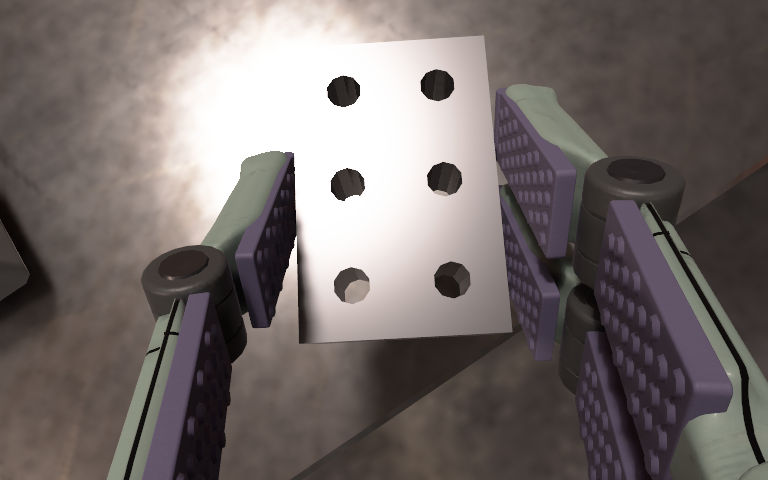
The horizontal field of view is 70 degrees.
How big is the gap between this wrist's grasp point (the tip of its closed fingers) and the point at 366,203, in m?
0.010

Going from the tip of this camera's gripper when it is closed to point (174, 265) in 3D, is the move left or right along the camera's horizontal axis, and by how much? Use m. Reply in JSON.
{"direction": "left", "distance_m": 0.040}

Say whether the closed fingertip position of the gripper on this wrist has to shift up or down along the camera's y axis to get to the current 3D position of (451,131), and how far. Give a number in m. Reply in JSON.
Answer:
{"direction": "up", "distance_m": 0.020}

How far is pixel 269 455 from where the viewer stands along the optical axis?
0.230 metres

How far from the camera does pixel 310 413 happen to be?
0.233 meters

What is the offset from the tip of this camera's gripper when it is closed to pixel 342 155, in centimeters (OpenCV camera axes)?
(-1.4, -1.4, 0.8)

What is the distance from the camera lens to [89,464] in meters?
0.232

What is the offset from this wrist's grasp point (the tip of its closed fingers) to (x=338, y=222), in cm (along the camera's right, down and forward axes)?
(-1.4, 0.3, 0.5)

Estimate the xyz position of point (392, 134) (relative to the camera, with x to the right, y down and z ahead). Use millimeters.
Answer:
(2, -27, 139)

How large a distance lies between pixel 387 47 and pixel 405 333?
73 mm

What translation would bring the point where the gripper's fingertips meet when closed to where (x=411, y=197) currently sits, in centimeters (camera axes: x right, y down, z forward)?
(0.4, -0.3, 0.6)

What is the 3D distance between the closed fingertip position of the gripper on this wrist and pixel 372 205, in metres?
0.008

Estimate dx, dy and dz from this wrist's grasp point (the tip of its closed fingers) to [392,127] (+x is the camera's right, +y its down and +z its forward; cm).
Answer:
(-0.1, -2.1, 0.9)

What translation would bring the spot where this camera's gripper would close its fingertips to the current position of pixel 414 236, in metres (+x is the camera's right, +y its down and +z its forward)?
(0.004, 0.006, 0.004)

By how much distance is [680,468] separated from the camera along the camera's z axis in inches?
2.19

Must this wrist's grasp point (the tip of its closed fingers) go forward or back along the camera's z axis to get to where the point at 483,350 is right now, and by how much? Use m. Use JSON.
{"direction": "forward", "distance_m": 0.106}

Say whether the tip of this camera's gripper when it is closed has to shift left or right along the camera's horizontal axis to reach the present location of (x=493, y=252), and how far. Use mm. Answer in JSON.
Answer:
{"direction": "right", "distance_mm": 23}

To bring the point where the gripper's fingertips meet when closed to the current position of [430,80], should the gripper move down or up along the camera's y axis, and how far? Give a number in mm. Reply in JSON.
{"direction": "up", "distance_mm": 35}

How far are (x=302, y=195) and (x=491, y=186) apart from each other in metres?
0.047
